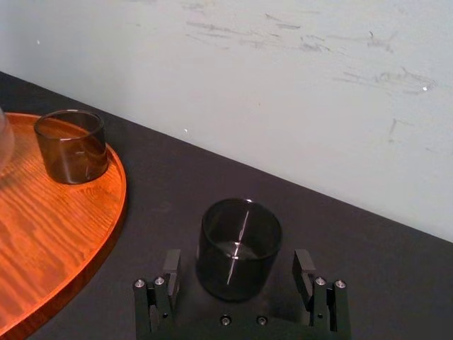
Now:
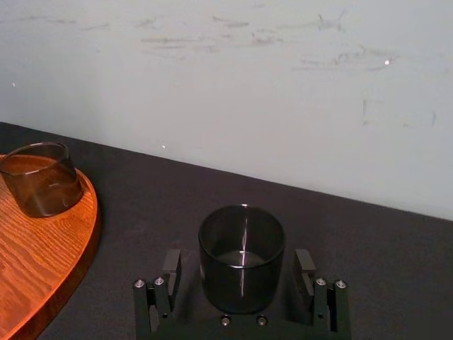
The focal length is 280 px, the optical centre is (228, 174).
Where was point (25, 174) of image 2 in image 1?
[60, 140]
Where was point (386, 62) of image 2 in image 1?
[424, 88]
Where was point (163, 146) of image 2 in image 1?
[185, 130]
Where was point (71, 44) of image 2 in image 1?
[110, 13]
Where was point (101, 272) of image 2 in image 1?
[129, 246]
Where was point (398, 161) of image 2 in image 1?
[414, 181]
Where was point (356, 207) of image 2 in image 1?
[366, 218]
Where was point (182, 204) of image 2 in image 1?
[204, 190]
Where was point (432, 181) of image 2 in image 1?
[441, 204]
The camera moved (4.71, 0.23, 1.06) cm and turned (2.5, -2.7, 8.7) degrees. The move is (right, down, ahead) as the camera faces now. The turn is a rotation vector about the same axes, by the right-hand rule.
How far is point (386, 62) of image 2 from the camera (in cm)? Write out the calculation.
In image 1: (424, 88)
Lens distortion: small
Without the rotation = (424, 88) rotated by (-2.5, 2.7, -8.7) degrees = (426, 68)
Parallax in x = 426 − 386 = 40 px
Pixels from centre = 426 − 228 = 198 px
Depth = (focal length × move right − pixels from centre × move ahead) / parallax = (280 × 4.71 − 198 × 1.06) / 40 = (1318.8 − 209.88) / 40 = 1108.92 / 40 = 27.7 cm
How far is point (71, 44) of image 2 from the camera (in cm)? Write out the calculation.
In image 1: (110, 13)
Lens distortion: small
Without the rotation = (110, 13) rotated by (-2.5, 2.7, -8.7) degrees = (107, 50)
Parallax in x = 107 − 71 = 36 px
Pixels from centre = 107 − 228 = -121 px
Depth = (focal length × move right − pixels from centre × move ahead) / parallax = (280 × 4.71 − (-121) × 1.06) / 36 = (1318.8 − (-128.26)) / 36 = 1447.06 / 36 = 40.2 cm
